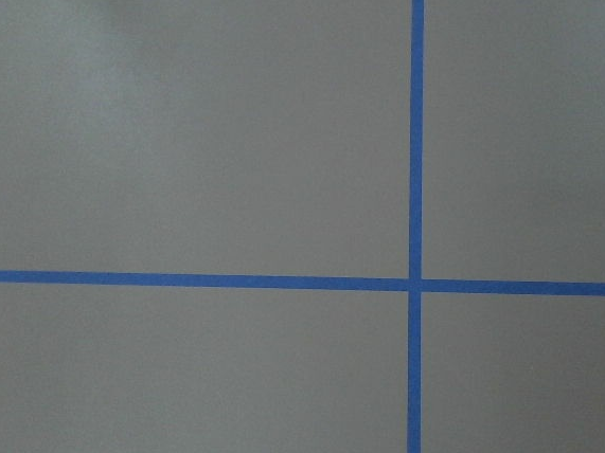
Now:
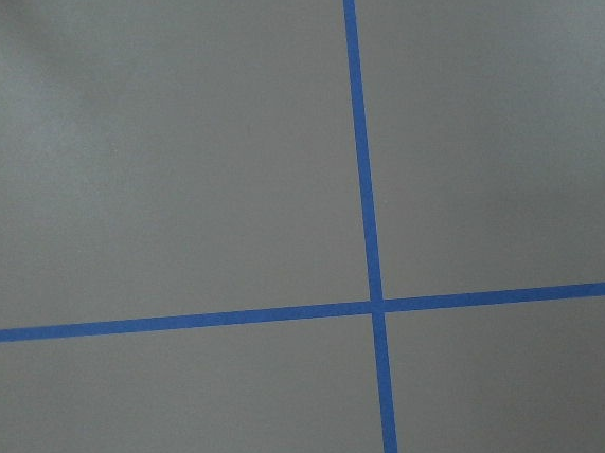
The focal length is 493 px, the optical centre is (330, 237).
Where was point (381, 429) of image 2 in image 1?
[406, 402]
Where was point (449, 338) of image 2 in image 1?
[483, 323]
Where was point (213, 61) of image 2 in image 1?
[273, 21]
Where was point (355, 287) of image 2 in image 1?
[395, 263]
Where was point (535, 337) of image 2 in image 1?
[569, 331]
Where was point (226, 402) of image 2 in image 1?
[259, 360]
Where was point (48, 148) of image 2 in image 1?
[105, 96]
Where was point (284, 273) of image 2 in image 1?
[326, 243]
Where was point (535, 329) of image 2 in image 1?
[570, 324]
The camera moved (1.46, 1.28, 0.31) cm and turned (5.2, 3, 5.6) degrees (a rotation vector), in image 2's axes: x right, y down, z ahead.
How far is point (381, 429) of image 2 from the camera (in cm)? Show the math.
In image 1: (406, 402)
Lens distortion: small
Without the rotation = (406, 402) rotated by (-5.2, -3, -5.6) degrees = (400, 445)
Parallax in x = 400 − 381 = 19 px
Pixels from centre = 400 − 330 = 70 px
Depth = (focal length × move right − pixels from centre × move ahead) / parallax = (493 × 1.46 − 70 × 0.31) / 19 = (719.78 − 21.7) / 19 = 698.08 / 19 = 36.7 cm
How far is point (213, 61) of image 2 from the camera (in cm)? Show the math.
In image 1: (273, 21)
Lens distortion: small
Without the rotation = (273, 21) rotated by (-5.2, -3, -5.6) degrees = (231, 78)
Parallax in x = 231 − 213 = 18 px
Pixels from centre = 231 − 330 = -99 px
Depth = (focal length × move right − pixels from centre × move ahead) / parallax = (493 × 1.46 − (-99) × 0.31) / 18 = (719.78 − (-30.69)) / 18 = 750.47 / 18 = 41.7 cm
